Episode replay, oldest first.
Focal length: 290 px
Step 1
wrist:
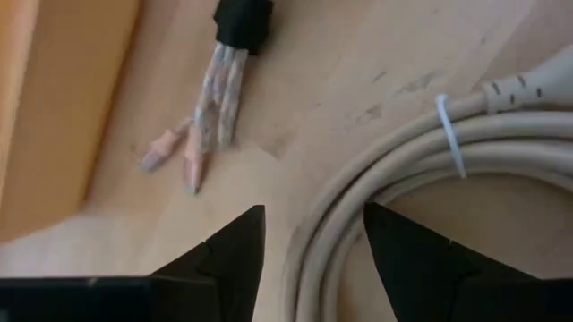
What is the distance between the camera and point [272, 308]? Roughly 12.2 cm
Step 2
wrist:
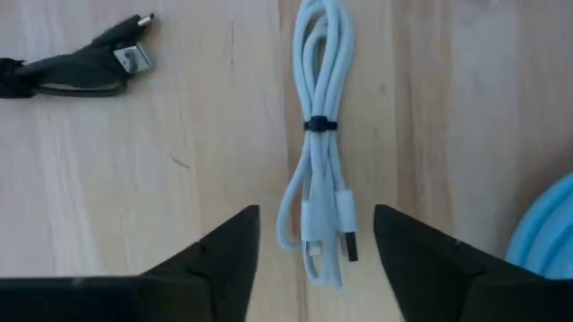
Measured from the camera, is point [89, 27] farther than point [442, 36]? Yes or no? Yes
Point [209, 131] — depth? Roughly 13.8 cm
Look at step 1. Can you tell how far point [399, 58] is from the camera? Roughly 8.5 cm
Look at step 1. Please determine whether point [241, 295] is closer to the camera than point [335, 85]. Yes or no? Yes
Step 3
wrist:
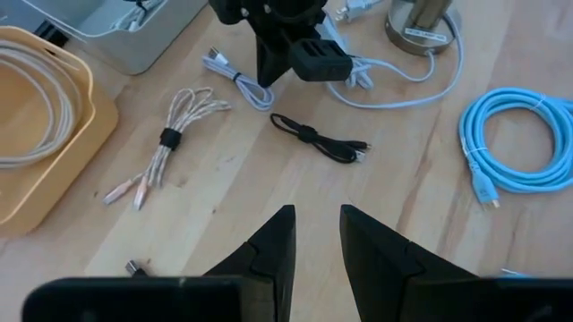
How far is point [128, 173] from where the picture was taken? Roughly 33.6 cm
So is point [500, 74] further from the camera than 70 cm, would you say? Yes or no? No
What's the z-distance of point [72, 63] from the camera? Roughly 30.3 cm
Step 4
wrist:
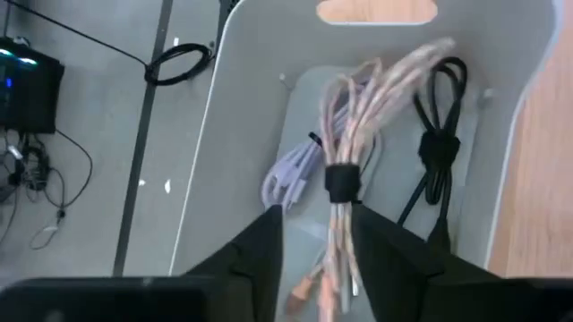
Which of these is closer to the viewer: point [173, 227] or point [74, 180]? Point [173, 227]
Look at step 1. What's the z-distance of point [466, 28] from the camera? Roughly 7.6 cm
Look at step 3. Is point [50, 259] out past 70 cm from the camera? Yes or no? No
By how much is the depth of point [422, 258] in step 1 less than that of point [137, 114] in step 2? 7.4 cm
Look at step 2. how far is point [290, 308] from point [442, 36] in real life Roughly 13.7 cm
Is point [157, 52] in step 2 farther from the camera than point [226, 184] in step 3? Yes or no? No
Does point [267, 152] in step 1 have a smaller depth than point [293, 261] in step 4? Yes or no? Yes
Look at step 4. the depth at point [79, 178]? Roughly 161.5 cm
